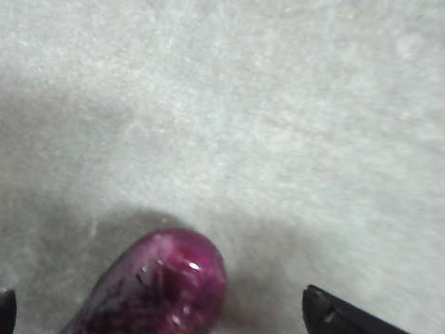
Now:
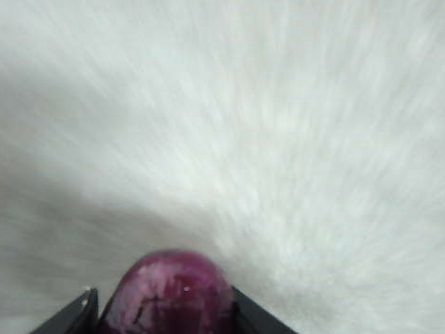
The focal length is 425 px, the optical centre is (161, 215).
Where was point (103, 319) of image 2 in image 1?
on the gripper
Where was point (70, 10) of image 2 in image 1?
[58, 47]
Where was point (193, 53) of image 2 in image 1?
[179, 76]
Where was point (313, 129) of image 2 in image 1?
[303, 140]
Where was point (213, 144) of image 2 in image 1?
[206, 165]
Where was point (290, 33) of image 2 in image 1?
[272, 48]
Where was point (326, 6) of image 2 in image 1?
[305, 17]
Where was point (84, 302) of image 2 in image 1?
on the gripper
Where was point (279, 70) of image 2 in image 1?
[264, 86]
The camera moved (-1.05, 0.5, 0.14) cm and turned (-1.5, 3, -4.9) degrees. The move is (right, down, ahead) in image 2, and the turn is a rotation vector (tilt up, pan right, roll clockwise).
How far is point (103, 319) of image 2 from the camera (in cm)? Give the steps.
Same point in image 1: it moves with the camera, so can't triangulate
Depth ≈ 11.6 cm
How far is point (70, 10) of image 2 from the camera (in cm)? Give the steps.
Same point in image 1: (58, 47)
Lens distortion: small
Corrected for the turn = (58, 47) rotated by (1.5, -3, 4.9) degrees = (49, 22)
Parallax in x = 49 − 70 = -21 px
Pixels from centre = 49 − 161 = -112 px
Depth = (focal length × move right − pixels from centre × move ahead) / parallax = (425 × (-1.05) − (-112) × 0.14) / (-21) = (-446.25 − (-15.68)) / (-21) = -430.57 / (-21) = 20.5 cm
